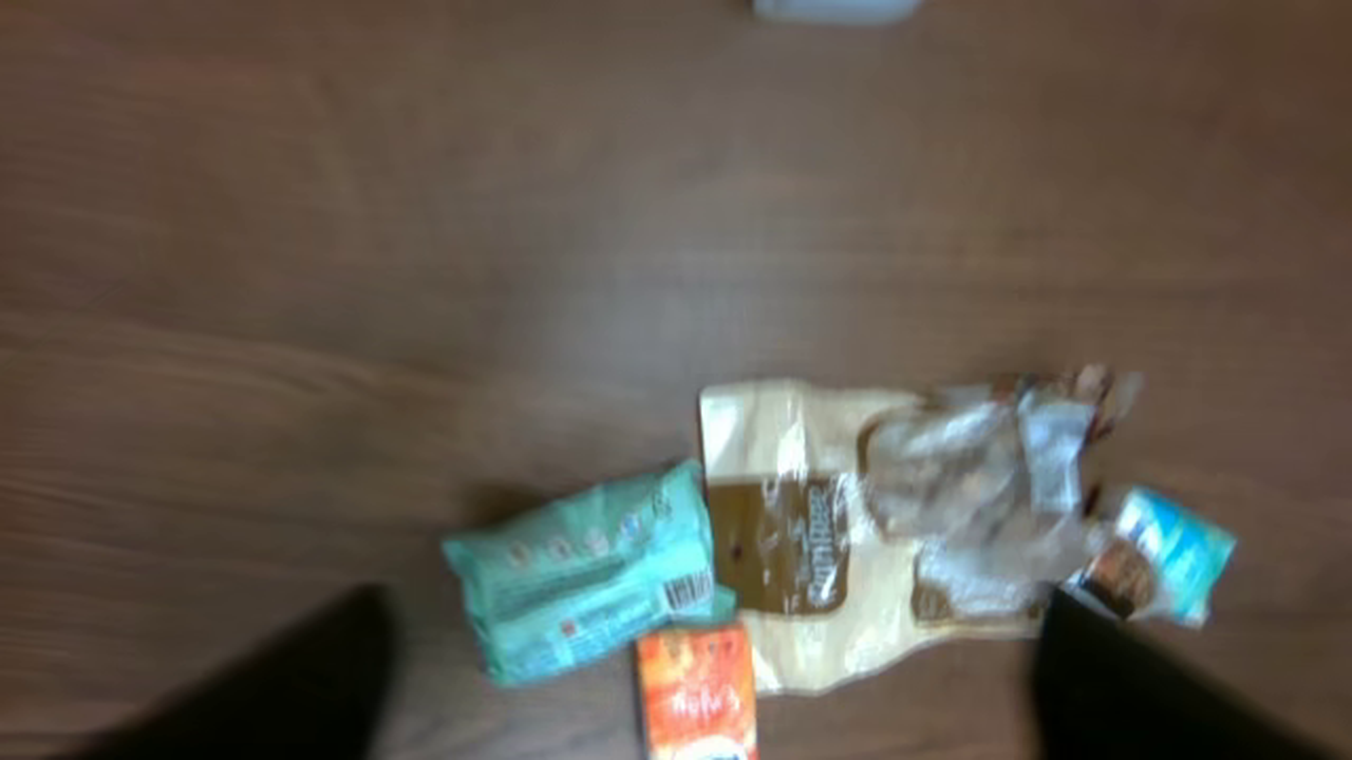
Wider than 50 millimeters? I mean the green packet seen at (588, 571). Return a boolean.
True
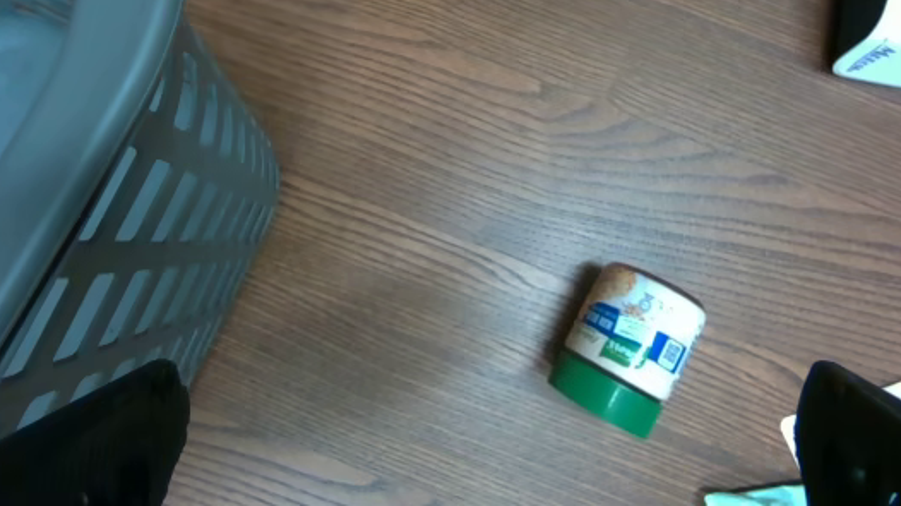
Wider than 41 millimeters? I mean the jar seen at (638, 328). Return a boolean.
True
